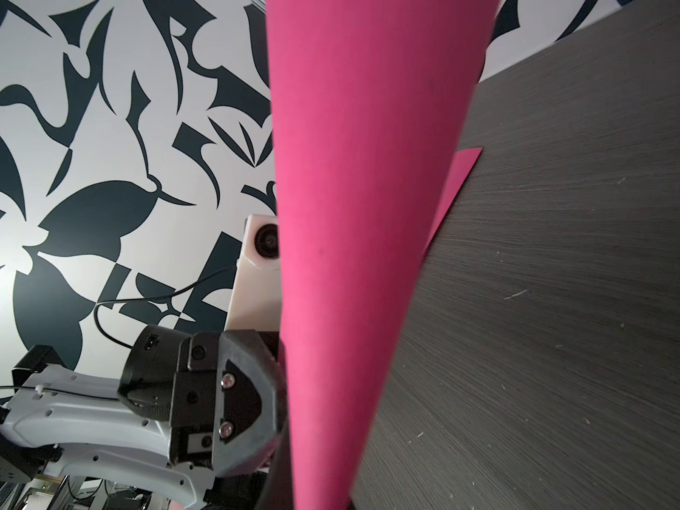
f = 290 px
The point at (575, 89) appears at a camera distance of 36.3 centimeters.
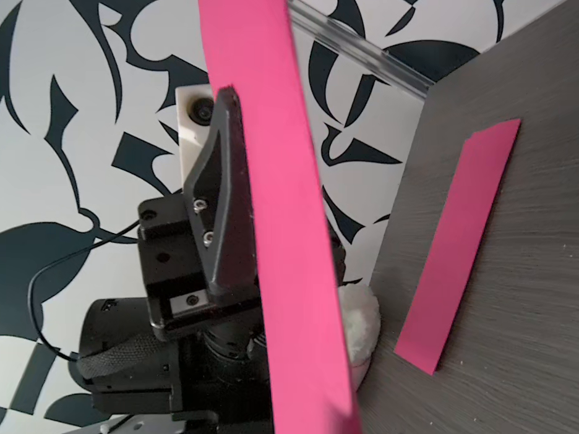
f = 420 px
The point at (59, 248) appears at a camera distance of 67.6 centimeters.
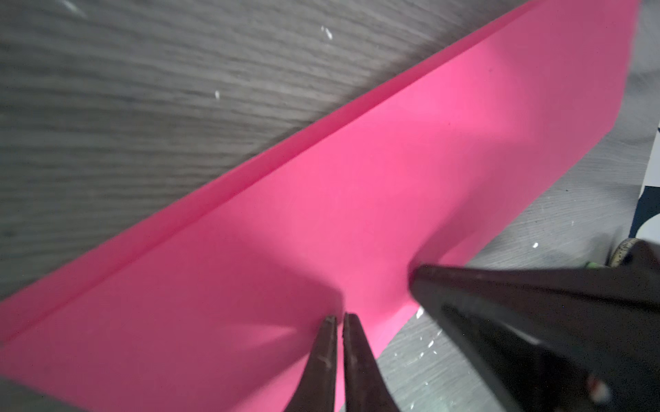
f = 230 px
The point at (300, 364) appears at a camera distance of 9.0 centimeters.
